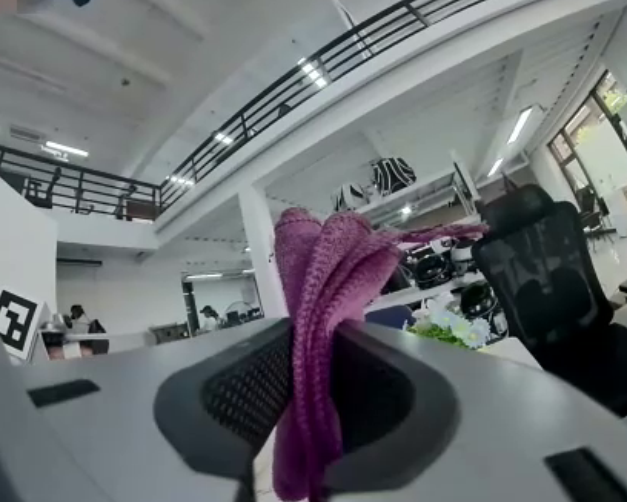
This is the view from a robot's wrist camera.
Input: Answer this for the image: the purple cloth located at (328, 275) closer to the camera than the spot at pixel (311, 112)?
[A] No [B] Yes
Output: [B]
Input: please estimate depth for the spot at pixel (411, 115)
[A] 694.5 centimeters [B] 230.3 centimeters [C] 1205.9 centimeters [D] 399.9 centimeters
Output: [B]
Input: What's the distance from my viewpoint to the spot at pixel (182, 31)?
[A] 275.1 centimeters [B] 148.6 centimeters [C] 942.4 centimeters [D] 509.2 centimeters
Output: [A]
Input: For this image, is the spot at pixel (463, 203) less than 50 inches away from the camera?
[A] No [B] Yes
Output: [A]
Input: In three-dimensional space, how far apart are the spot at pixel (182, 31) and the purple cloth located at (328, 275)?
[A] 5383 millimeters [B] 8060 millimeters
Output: [A]
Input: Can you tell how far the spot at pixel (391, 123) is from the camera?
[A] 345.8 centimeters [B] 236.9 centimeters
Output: [B]
